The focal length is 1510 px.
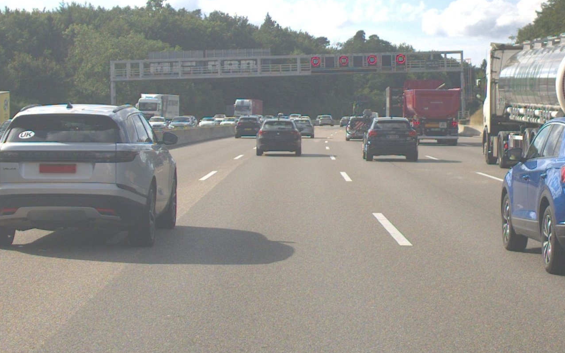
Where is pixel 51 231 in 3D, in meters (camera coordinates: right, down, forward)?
(-2.35, 0.56, 15.40)

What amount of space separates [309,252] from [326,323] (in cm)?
577

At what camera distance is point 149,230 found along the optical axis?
16.3 meters

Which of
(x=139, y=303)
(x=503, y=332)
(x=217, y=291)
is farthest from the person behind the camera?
(x=217, y=291)

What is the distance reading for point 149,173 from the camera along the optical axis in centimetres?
1609

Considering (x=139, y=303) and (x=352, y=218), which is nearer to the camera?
(x=139, y=303)

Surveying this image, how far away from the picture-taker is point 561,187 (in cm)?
1459

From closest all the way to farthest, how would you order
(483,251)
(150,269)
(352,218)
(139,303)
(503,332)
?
(503,332) → (139,303) → (150,269) → (483,251) → (352,218)

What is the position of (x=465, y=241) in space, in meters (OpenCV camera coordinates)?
(2.26, 0.80, 18.64)

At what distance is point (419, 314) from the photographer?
1180 cm

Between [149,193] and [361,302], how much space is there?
13.6 feet

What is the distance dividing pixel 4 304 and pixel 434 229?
929 cm

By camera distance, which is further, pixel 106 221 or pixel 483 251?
pixel 483 251

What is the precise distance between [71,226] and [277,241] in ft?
12.5

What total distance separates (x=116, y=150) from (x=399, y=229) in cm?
600

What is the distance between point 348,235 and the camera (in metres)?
19.4

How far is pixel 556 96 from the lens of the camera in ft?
125

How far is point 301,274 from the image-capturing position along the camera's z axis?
1482 centimetres

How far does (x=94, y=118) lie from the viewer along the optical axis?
15543mm

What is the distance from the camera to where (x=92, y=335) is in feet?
34.6

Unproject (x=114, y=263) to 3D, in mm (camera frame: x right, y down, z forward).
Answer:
(-1725, 891, 15607)

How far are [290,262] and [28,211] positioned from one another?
2789mm
